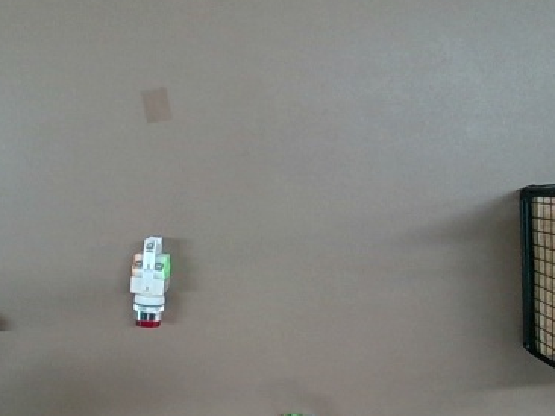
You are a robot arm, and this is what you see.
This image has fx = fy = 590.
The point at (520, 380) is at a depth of 57.7 cm.
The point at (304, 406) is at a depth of 57.1 cm.
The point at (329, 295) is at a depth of 56.6 cm.
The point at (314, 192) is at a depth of 56.1 cm.
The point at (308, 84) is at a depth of 55.6 cm.
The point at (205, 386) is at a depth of 56.6 cm.
